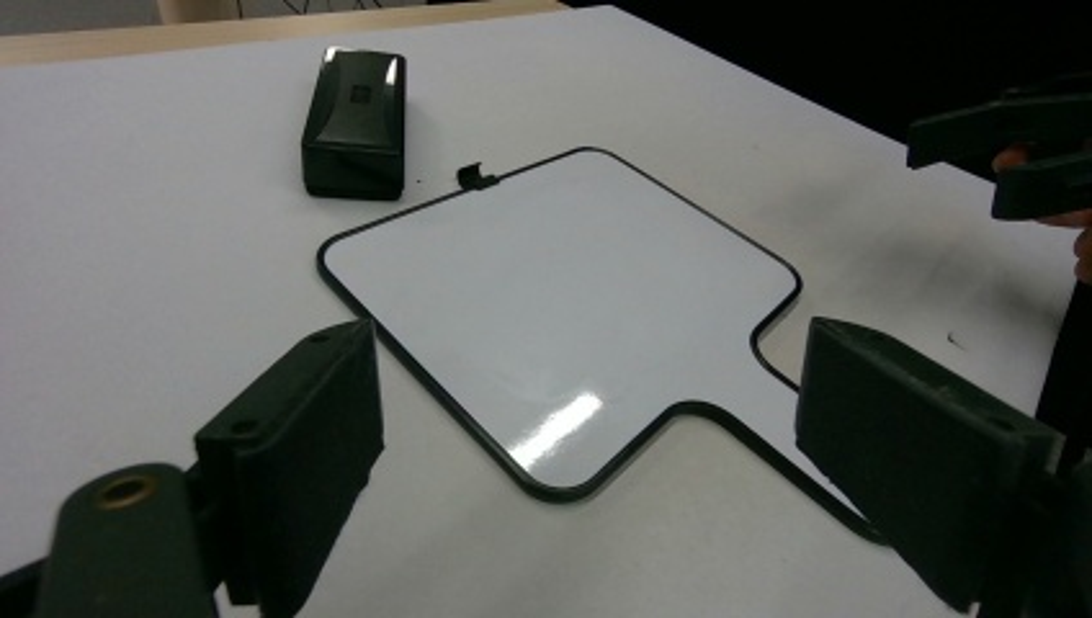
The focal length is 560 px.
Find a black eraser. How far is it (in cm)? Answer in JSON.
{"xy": [354, 130], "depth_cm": 28.1}
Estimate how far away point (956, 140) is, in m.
0.290
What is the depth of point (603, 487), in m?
0.196
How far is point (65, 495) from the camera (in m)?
0.159
